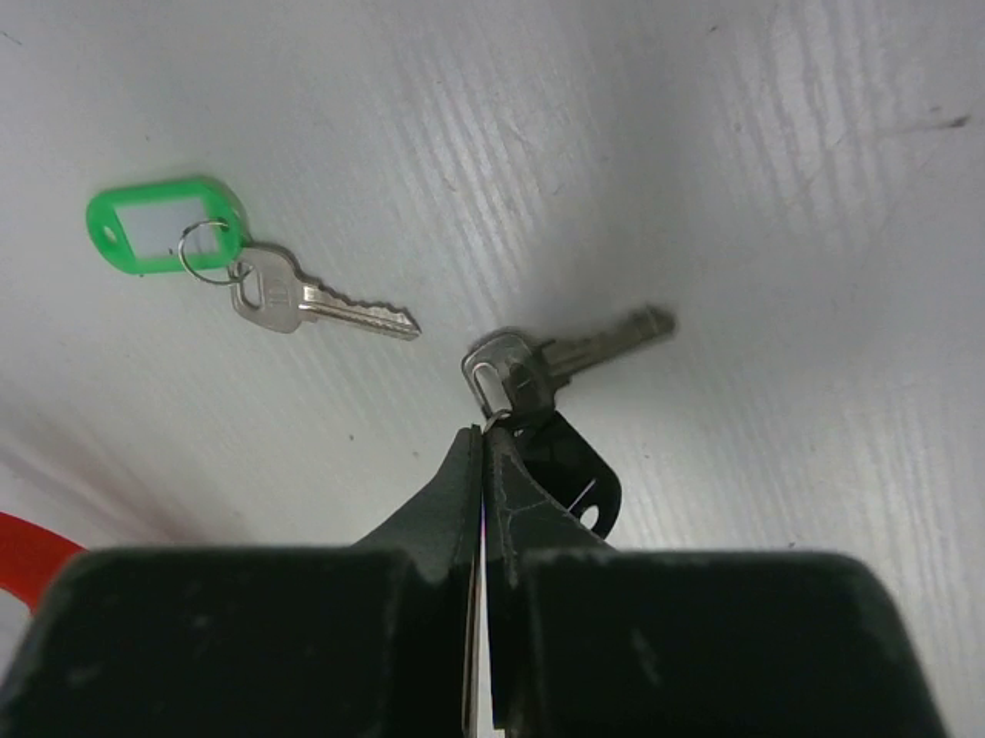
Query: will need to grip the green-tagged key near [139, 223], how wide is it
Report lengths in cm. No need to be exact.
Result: 2 cm
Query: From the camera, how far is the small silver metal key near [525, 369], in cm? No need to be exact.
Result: 15 cm
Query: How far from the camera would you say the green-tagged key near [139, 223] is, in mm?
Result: 155 mm
